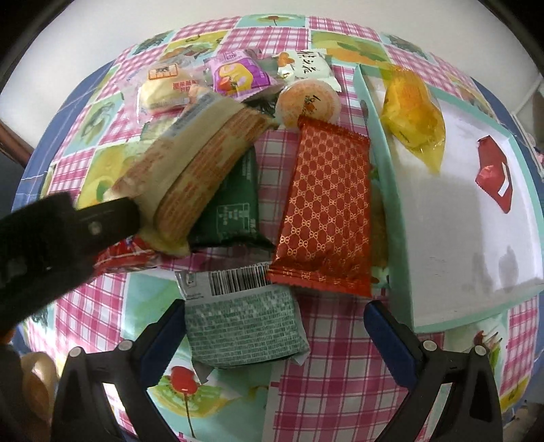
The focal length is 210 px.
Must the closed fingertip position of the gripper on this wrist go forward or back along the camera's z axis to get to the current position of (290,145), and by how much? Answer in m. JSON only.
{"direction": "forward", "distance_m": 0.023}

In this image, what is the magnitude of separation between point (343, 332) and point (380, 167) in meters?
0.118

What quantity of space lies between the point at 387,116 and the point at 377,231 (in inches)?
3.78

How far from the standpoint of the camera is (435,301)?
0.116 meters

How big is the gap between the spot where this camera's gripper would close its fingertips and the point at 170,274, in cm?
7.6

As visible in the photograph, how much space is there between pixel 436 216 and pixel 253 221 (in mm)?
141

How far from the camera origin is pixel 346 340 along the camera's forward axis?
11.7cm

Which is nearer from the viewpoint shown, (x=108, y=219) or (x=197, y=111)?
(x=108, y=219)

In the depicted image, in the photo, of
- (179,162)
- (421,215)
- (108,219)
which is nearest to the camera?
(108,219)

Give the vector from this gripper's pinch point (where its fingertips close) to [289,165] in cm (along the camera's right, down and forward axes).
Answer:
(0.9, -9.1, 1.9)

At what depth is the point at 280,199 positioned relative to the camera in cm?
14.2

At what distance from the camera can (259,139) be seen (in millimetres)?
155

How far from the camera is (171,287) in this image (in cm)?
12.9

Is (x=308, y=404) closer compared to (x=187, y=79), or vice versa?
(x=308, y=404)

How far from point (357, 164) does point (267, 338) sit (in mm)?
122

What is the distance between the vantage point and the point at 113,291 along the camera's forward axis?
12.8 cm

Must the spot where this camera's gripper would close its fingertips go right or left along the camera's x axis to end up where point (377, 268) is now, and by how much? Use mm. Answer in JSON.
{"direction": "right", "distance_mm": 67}

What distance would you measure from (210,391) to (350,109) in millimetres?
256

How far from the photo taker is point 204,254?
134mm

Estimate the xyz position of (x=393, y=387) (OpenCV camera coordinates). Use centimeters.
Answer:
(8.2, 10.3, 10.1)

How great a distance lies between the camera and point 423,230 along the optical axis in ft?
0.422

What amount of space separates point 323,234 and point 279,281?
0.034m

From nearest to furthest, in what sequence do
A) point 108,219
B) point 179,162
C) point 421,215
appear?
point 108,219, point 179,162, point 421,215

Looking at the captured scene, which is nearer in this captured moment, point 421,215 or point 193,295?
point 193,295

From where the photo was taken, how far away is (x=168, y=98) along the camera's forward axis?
0.147 meters

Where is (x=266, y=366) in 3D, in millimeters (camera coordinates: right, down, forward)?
(-6, 78, 113)

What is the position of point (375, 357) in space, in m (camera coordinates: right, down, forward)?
(0.066, 0.078, 0.111)
